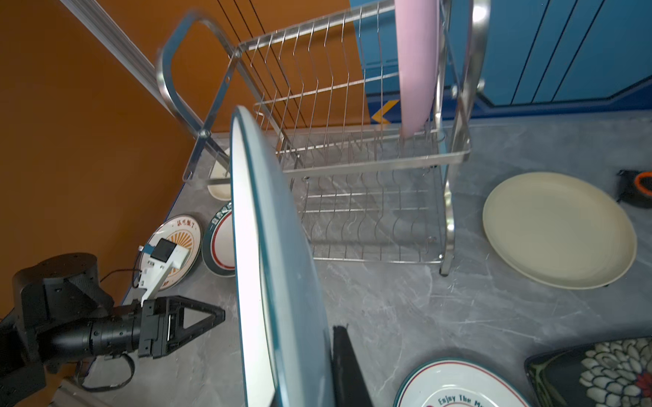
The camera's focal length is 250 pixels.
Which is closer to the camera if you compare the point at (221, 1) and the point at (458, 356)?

the point at (458, 356)

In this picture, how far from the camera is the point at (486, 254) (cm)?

approximately 45.9 centimetres

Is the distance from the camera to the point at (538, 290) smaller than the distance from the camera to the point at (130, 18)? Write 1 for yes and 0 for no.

1

